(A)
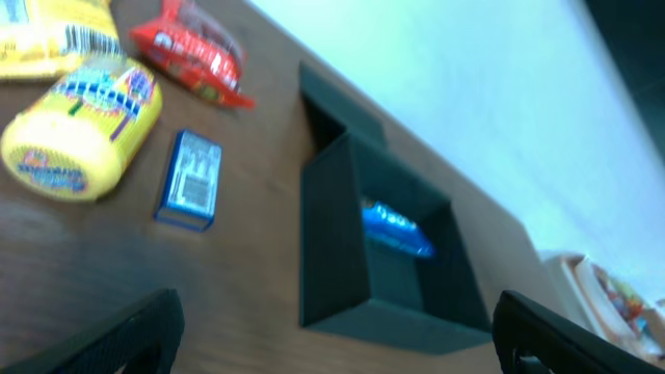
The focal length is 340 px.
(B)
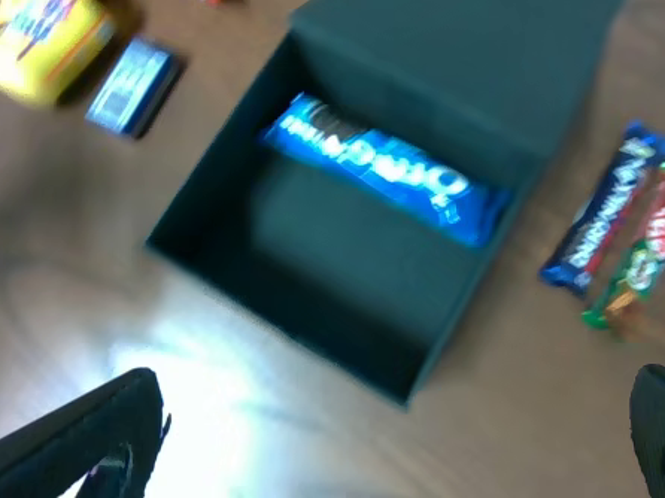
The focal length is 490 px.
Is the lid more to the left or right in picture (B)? right
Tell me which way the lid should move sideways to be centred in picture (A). right
